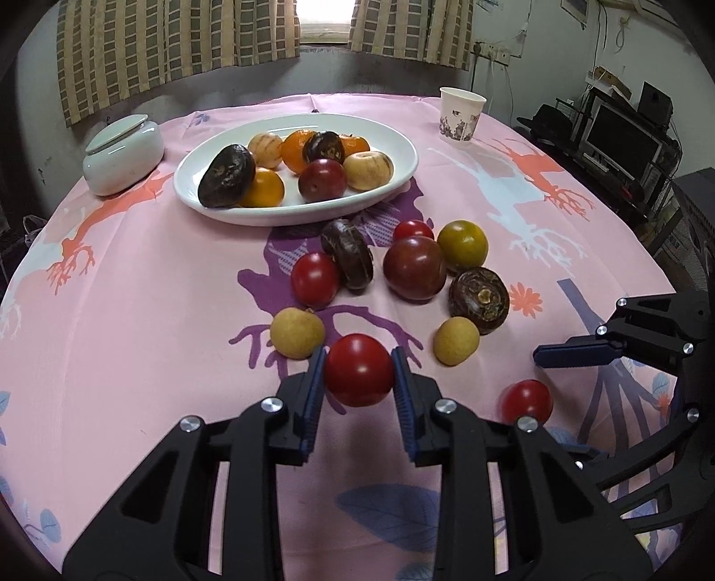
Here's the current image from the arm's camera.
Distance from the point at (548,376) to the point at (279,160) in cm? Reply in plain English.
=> As the crow flies, the point at (279,160) to the point at (548,376) is 30.1 cm.
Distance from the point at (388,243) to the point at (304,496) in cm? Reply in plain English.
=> As the crow flies, the point at (304,496) to the point at (388,243) is 17.8 cm.
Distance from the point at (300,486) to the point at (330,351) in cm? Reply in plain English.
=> As the crow flies, the point at (330,351) to the point at (300,486) is 7.0 cm.
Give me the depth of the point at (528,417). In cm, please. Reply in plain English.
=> The depth of the point at (528,417) is 6.6 cm.
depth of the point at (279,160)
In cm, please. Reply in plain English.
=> Along the camera's viewing axis, the point at (279,160) is 25.5 cm out.
